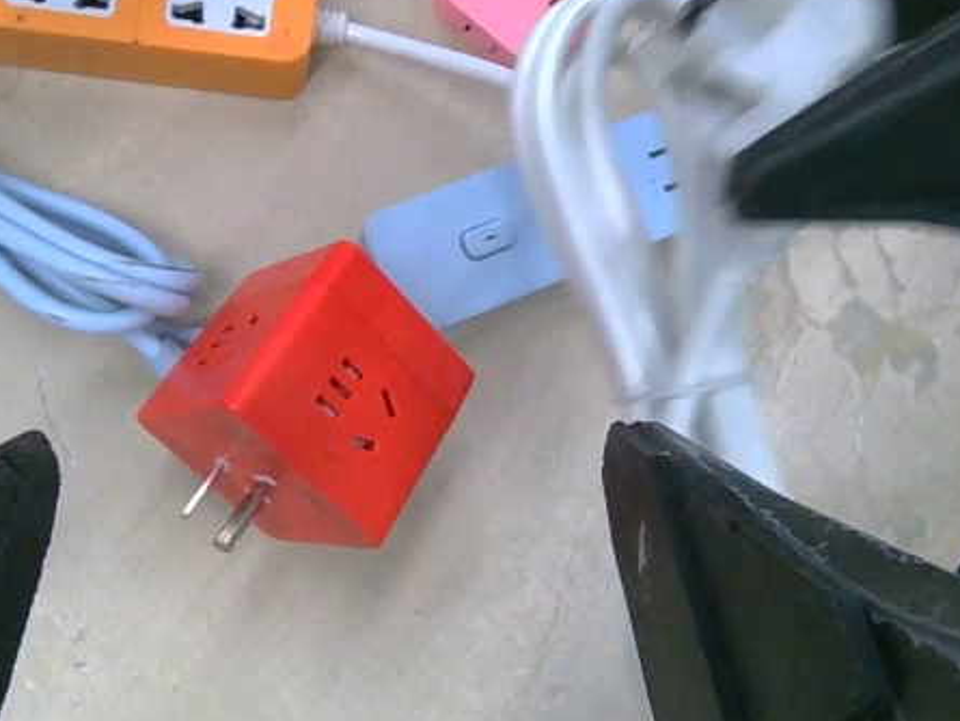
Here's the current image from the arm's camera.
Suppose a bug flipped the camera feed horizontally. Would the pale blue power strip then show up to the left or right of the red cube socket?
left
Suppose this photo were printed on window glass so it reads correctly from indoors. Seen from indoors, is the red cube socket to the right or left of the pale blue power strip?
left
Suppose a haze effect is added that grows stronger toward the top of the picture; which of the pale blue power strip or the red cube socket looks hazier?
the pale blue power strip
